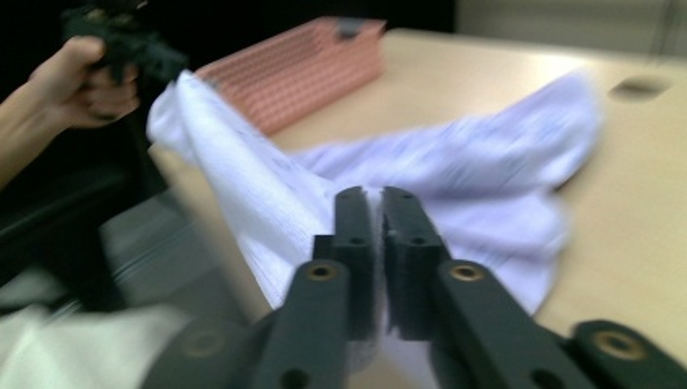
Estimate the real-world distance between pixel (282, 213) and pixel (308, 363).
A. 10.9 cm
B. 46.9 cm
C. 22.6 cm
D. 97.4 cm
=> A
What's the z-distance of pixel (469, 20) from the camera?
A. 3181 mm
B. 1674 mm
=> B
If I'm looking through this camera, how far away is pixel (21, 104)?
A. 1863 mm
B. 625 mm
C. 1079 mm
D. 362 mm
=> D
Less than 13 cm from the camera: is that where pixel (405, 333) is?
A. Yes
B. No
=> A
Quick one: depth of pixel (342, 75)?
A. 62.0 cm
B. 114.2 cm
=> A
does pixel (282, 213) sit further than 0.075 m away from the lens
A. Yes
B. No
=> A
